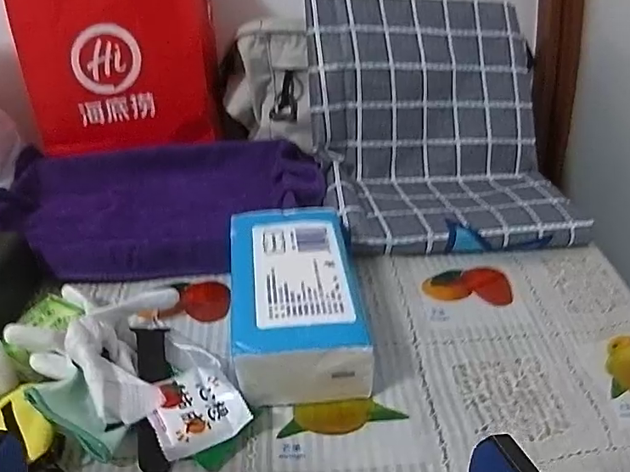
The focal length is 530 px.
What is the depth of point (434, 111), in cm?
53.6
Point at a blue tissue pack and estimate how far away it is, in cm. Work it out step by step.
Location: (296, 295)
Endpoints: (231, 311), (362, 301)
Size in pixels = sqrt((362 - 231)^2 + (311 - 301)^2) = 131 px
Real size ≈ 8.8 cm
Distance from the camera = focal length * real size / size in pixels = 530 * 8.8 / 131 = 35.6 cm
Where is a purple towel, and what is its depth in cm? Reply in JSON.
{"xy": [146, 205], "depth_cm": 57.8}
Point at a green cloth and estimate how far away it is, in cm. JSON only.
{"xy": [78, 418], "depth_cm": 32.0}
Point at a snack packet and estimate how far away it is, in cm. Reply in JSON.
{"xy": [197, 413], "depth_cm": 33.1}
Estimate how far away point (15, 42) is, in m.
0.54
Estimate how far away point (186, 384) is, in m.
0.35
